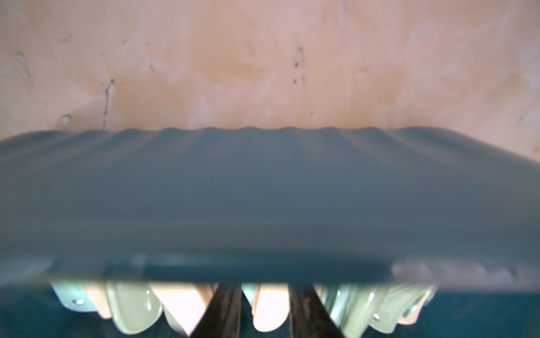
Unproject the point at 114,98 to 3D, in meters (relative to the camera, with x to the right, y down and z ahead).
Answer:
(-0.064, -0.027, 0.080)

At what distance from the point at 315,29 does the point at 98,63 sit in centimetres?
8.4

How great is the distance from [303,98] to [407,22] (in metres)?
0.04

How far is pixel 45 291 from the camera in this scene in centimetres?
10.7

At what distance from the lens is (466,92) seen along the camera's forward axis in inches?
3.00

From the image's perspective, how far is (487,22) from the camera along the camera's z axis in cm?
6.5

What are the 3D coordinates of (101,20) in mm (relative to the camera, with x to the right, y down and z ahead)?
(-58, -48, 67)

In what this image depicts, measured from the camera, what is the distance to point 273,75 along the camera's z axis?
0.246ft

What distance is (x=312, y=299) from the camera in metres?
0.07

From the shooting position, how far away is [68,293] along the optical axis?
0.353 feet

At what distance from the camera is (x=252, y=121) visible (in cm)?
8.4

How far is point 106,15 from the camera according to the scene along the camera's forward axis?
6.6 centimetres

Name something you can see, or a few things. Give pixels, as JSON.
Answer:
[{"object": "pink fruit knife", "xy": [269, 313]}]

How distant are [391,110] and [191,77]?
0.08m

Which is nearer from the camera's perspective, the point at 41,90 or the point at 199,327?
the point at 199,327
